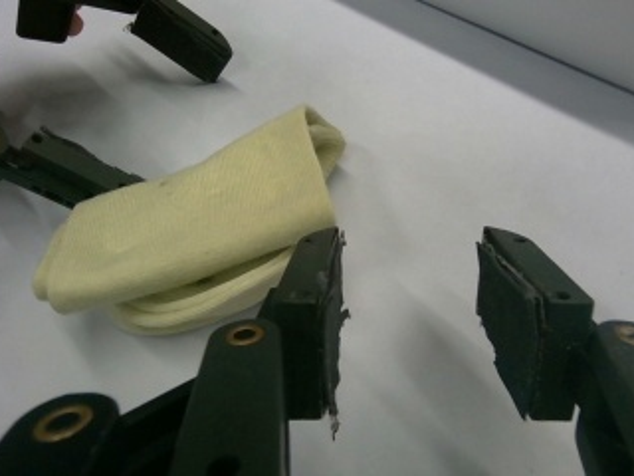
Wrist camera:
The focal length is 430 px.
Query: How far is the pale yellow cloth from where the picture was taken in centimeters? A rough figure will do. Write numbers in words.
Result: Twelve centimetres
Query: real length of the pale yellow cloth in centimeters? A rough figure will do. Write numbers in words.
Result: Eight centimetres
